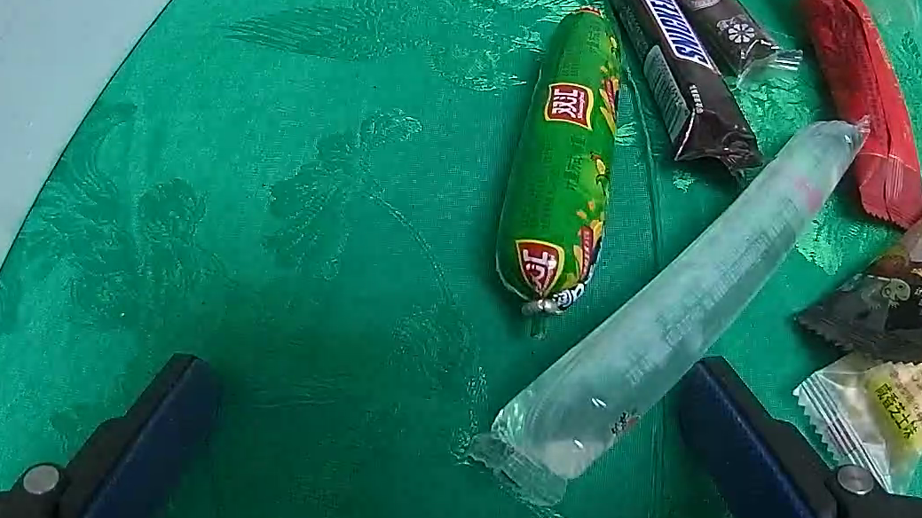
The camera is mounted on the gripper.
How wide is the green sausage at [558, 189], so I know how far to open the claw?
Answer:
roughly 0.9 in
